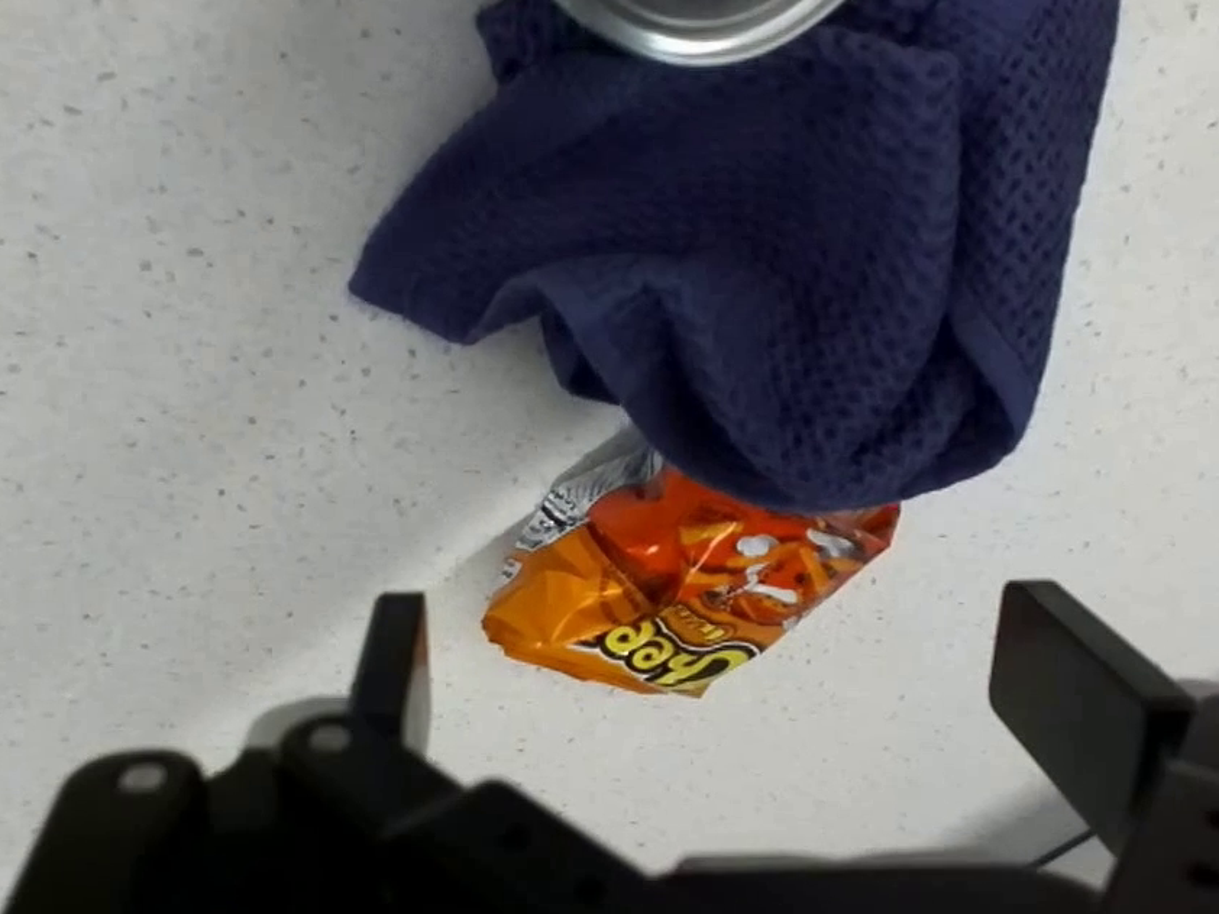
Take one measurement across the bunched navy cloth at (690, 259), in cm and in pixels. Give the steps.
Real size ≈ 15.6 cm
Endpoints: (359, 259), (1067, 259)
Size in pixels = 1067 - 359 = 708 px
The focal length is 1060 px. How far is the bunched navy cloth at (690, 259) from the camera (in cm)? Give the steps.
Depth = focal length · real size / size in pixels = 1060 · 15.6 / 708 = 23.4 cm
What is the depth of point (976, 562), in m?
0.40
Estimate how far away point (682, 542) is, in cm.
28.8
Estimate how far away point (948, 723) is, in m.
0.47
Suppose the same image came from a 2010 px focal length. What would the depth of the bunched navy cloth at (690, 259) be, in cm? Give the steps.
Depth = focal length · real size / size in pixels = 2010 · 15.6 / 708 = 44.3 cm
